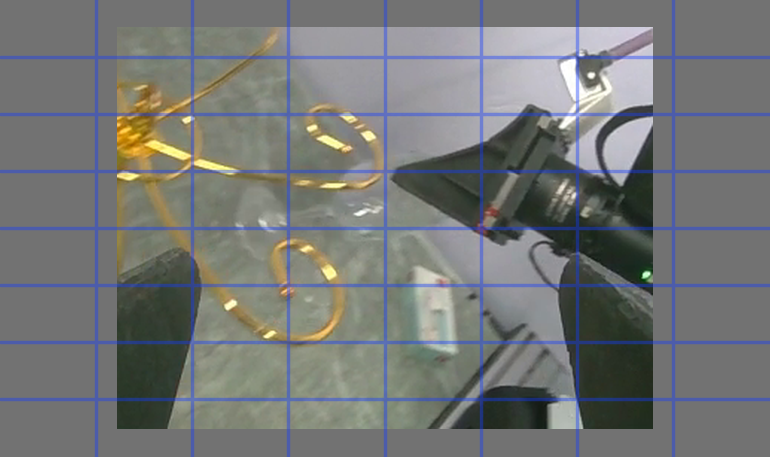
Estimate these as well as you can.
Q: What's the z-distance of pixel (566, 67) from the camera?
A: around 0.462 m
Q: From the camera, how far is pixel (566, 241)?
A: around 0.444 m
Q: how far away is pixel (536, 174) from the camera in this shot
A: around 0.436 m
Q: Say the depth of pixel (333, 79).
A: around 0.969 m
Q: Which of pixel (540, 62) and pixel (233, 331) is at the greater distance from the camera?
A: pixel (540, 62)
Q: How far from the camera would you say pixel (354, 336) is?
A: around 0.729 m
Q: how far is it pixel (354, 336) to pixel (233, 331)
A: around 0.145 m
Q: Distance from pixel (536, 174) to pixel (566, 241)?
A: around 0.052 m
